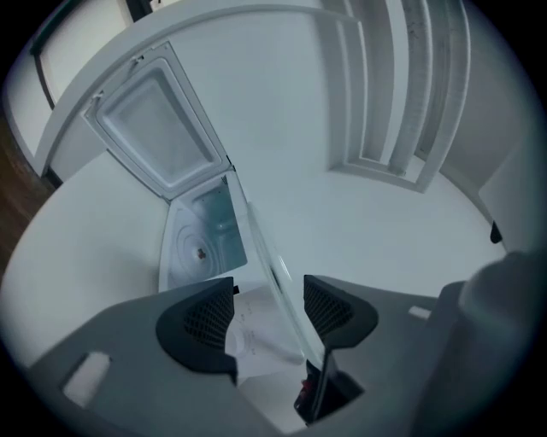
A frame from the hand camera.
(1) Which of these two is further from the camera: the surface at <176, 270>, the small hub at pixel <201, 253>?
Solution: The small hub at pixel <201, 253>.
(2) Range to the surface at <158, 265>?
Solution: 22.5cm.
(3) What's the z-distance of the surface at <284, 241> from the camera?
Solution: 59.4cm.
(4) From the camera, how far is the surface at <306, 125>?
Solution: 56.2cm.
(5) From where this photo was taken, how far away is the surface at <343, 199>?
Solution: 66.6cm.
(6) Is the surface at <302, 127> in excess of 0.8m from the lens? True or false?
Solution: False.
